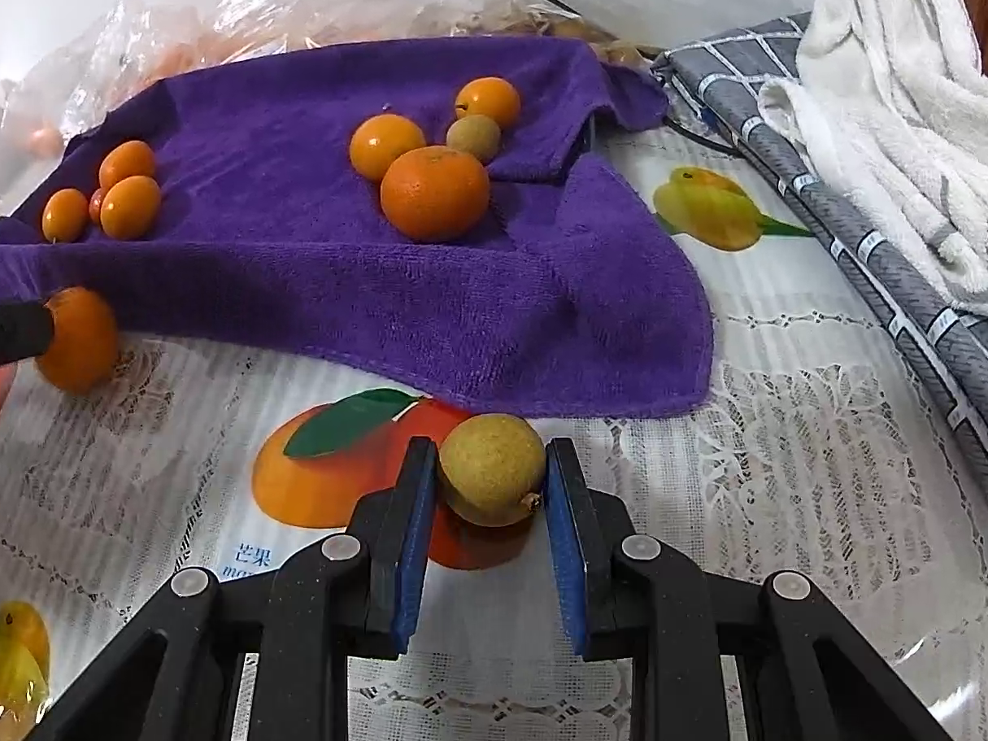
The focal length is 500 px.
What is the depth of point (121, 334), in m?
0.174
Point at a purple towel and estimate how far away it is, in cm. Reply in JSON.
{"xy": [319, 259], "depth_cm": 13.9}
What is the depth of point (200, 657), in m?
0.050
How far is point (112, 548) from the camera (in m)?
0.114
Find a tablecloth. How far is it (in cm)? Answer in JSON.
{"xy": [766, 543], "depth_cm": 11.0}
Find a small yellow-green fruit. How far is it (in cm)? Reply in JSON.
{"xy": [490, 477], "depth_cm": 10.5}
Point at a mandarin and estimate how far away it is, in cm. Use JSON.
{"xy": [77, 337], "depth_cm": 14.0}
